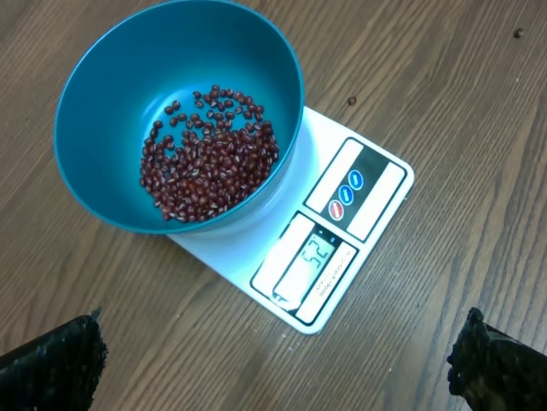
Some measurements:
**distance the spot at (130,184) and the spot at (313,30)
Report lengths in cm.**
22.4 centimeters

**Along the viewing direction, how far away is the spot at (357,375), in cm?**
26.2 centimeters

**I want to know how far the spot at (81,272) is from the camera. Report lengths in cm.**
32.6 centimeters

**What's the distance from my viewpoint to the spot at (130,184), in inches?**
11.3 inches

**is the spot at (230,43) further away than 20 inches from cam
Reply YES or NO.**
NO

